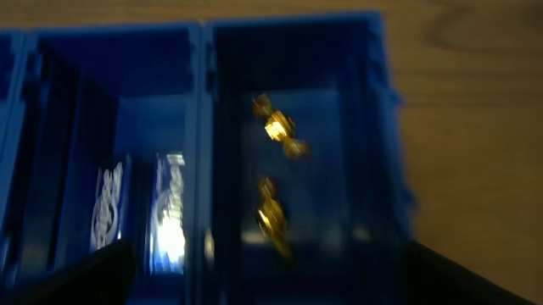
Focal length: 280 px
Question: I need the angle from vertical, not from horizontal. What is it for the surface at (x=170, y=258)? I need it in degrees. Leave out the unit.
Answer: 86

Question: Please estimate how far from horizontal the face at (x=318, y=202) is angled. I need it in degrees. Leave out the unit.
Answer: 3

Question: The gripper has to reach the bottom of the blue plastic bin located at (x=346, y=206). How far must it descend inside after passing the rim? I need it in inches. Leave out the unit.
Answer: 3

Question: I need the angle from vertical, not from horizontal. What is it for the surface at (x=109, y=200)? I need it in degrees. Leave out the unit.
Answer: 65

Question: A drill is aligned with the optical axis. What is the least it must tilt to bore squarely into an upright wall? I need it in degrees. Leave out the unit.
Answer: 75

